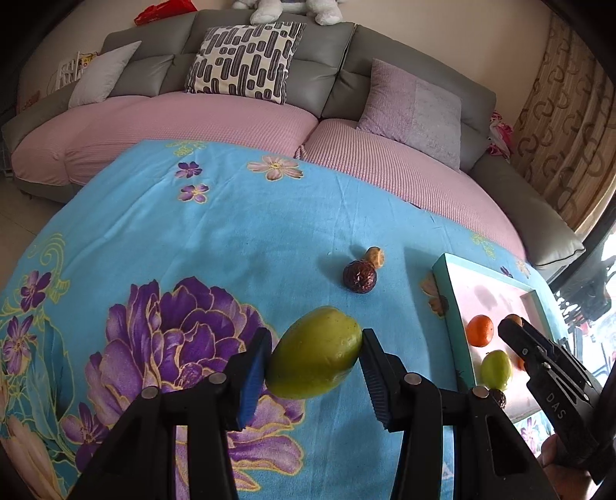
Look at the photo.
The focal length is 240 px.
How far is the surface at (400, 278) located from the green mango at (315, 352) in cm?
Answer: Approximately 20.5 centimeters.
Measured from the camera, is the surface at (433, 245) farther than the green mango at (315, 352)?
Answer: Yes.
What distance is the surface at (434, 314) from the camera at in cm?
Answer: Approximately 24.7 centimeters.
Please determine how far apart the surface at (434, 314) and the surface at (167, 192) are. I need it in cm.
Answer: Approximately 36.1 centimeters.
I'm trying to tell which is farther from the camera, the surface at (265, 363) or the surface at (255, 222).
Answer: The surface at (255, 222).
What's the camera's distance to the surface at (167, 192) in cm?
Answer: Approximately 24.9 centimeters.
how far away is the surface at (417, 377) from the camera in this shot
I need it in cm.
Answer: Approximately 7.3 centimeters.
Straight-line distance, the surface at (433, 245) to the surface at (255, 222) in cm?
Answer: Approximately 26.5 centimeters.
